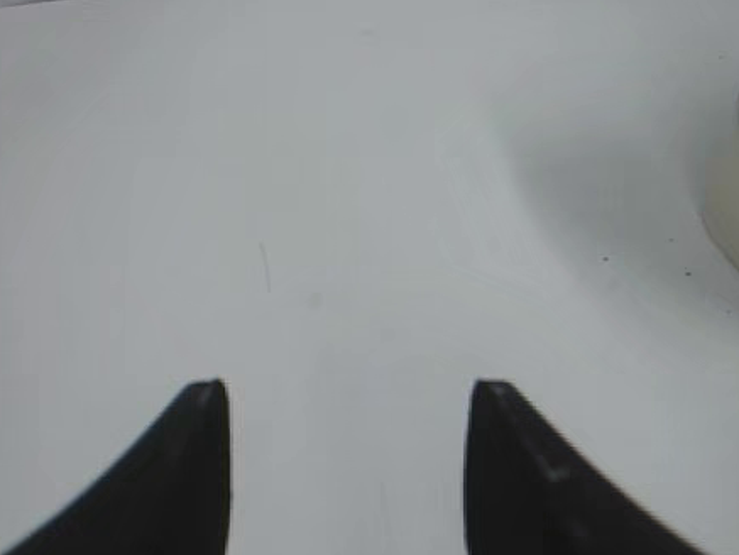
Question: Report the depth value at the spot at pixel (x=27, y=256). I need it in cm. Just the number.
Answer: 49.2

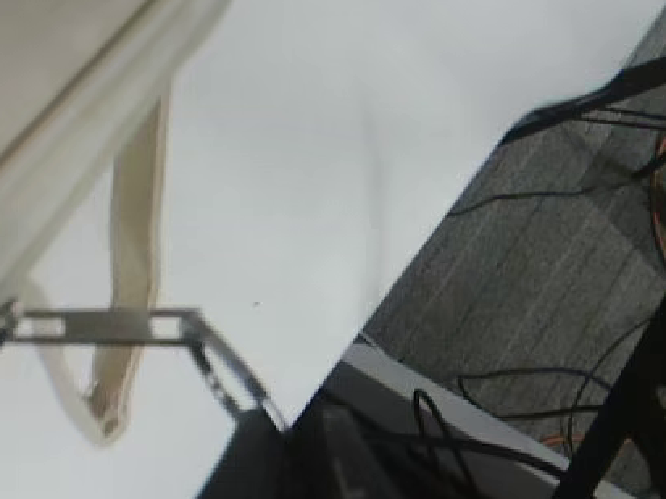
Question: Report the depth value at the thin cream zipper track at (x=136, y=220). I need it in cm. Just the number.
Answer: 24.0

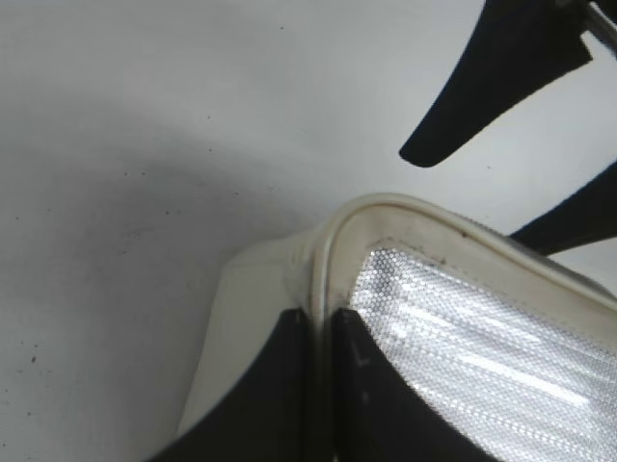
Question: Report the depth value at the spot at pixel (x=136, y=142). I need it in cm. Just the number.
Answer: 26.1

